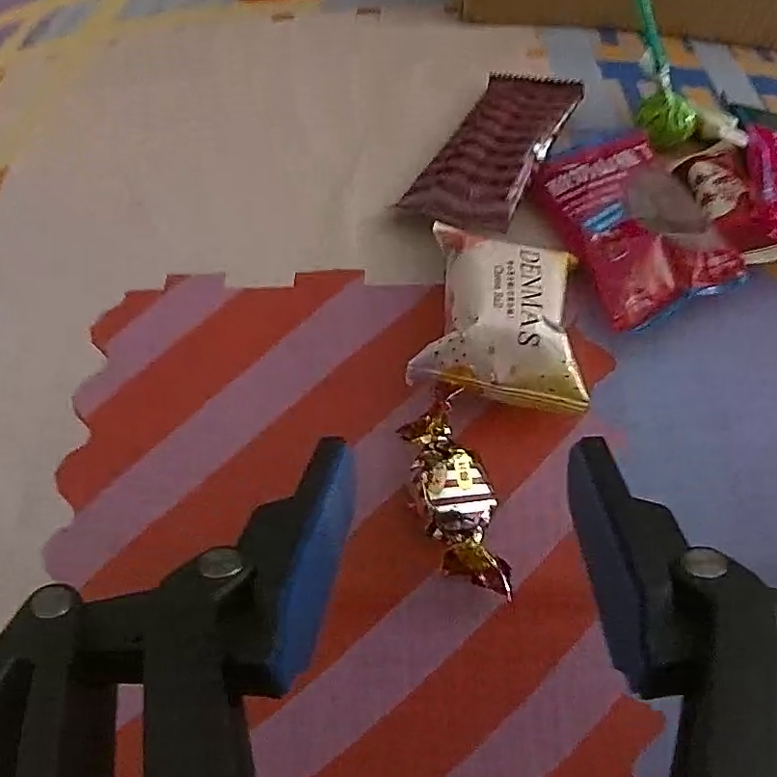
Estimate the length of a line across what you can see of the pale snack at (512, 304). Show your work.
Physical size ≈ 4.7 cm
Endpoints: (495, 399), (524, 245)
Size in pixels = √((524 - 495)² + (399 - 245)²) = 157 px
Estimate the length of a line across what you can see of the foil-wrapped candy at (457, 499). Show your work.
Physical size ≈ 2.0 cm
Endpoints: (419, 515), (492, 486)
Size in pixels = √((492 - 419)² + (515 - 486)²) = 79 px
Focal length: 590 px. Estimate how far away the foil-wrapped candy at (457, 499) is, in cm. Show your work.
Depth = focal length · physical size / size in pixels = 590 · 2.0 / 79 = 14.9 cm
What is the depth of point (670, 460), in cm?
16.6
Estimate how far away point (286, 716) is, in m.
0.122
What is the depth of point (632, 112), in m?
0.258
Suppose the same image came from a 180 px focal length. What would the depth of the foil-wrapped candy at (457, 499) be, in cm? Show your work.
Depth = focal length · physical size / size in pixels = 180 · 2.0 / 79 = 4.6 cm
